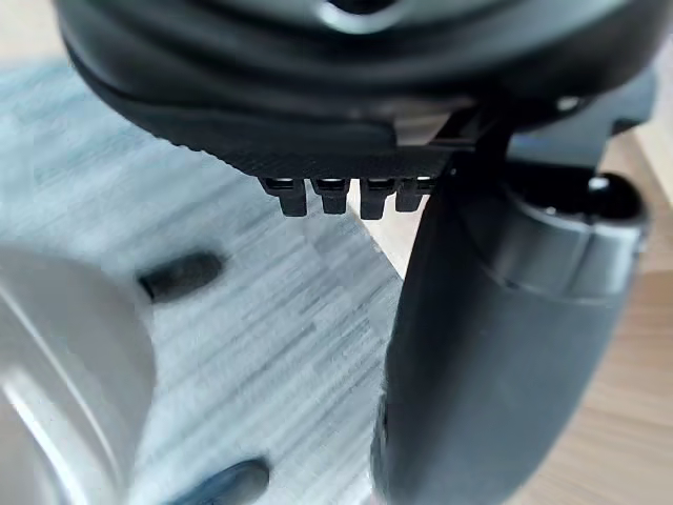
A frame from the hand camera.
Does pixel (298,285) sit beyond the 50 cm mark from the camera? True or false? true
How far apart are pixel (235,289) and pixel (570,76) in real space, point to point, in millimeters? 584 mm
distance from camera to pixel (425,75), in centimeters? 4.4 cm
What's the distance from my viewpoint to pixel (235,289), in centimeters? 57.2 cm
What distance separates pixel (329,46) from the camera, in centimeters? 4.2 cm
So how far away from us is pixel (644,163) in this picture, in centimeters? 27.2 cm
